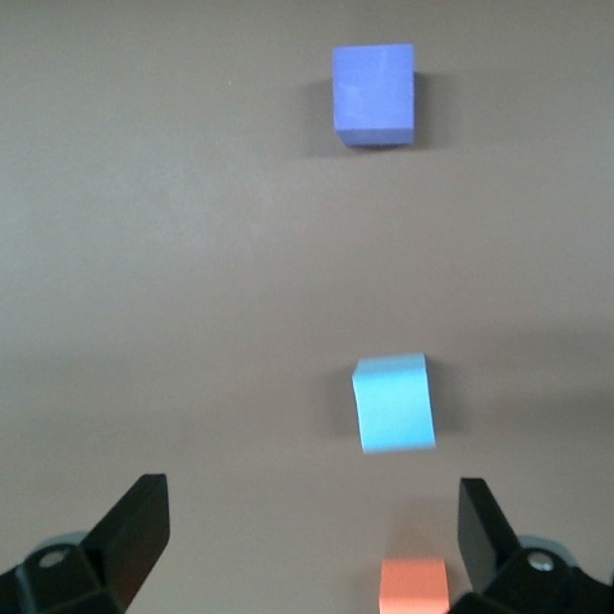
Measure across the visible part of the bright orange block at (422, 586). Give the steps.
Real size ≈ 6.0 cm
Edge pixels: (380, 586), (447, 586)
Size in pixels = 447 − 380 = 67 px
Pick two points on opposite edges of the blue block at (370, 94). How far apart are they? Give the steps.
Real size ≈ 5.9 cm
Edge pixels: (334, 94), (413, 94)
Size in pixels = 413 − 334 = 79 px
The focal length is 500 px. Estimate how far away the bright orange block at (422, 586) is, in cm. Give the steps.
Distance from the camera = focal length × real size / size in pixels = 500 × 6.0 / 67 = 44.8 cm
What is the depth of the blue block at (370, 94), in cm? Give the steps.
Distance from the camera = focal length × real size / size in pixels = 500 × 5.9 / 79 = 37.3 cm
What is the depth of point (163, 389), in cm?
48.0
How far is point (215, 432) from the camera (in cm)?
48.0
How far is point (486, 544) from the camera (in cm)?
11.7
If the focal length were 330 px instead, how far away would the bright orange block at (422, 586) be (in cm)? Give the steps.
Distance from the camera = focal length × real size / size in pixels = 330 × 6.0 / 67 = 29.6 cm
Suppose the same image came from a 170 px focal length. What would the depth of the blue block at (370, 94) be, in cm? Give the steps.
Distance from the camera = focal length × real size / size in pixels = 170 × 5.9 / 79 = 12.7 cm
